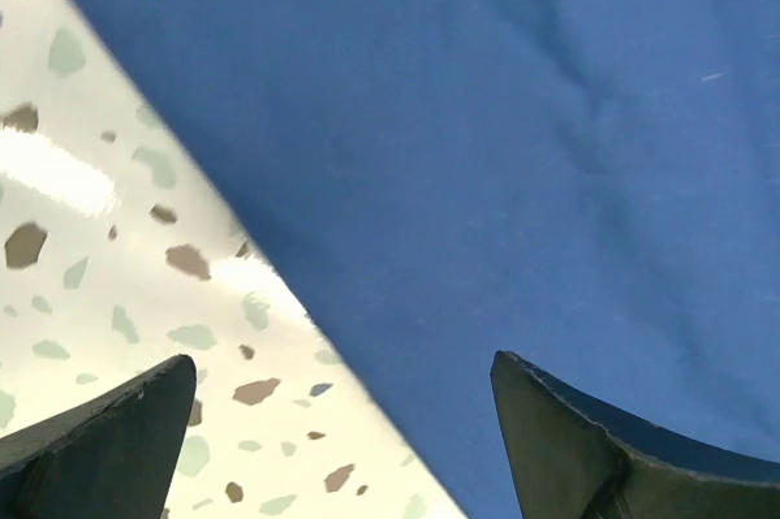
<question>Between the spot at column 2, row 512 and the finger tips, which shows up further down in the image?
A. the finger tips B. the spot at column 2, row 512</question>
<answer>B. the spot at column 2, row 512</answer>
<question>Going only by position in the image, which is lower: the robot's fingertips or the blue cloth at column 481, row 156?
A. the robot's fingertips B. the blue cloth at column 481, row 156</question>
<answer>A. the robot's fingertips</answer>
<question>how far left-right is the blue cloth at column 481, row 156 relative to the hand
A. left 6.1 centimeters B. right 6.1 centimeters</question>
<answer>B. right 6.1 centimeters</answer>
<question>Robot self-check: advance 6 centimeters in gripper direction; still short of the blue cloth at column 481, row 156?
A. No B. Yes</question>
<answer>B. Yes</answer>
